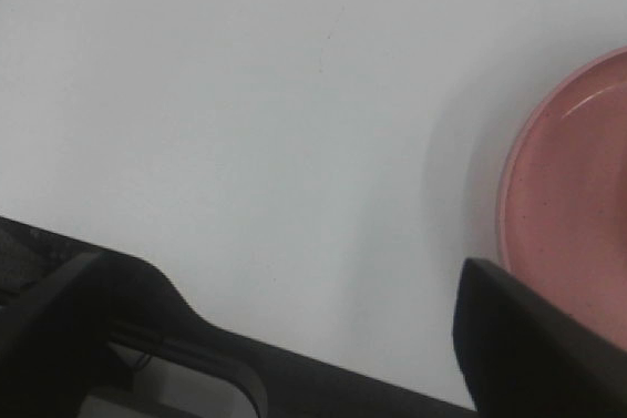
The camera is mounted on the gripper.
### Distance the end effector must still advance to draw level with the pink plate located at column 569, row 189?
177 mm.

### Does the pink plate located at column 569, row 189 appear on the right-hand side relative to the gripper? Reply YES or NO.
YES.

